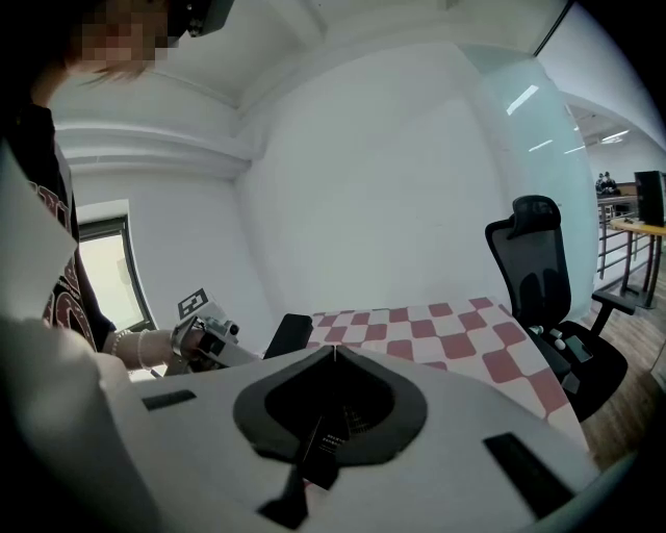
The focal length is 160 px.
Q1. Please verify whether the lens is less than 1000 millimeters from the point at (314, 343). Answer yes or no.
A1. yes

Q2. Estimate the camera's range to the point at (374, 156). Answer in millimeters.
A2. Looks like 893 millimeters.

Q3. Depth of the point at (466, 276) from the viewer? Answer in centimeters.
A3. Around 85.3 centimeters.

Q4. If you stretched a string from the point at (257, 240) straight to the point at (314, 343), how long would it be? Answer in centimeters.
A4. The distance is about 130.1 centimeters.

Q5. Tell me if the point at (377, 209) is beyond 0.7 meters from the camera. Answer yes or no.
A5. yes

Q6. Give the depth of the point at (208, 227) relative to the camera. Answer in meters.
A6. Somewhere near 1.173 meters.

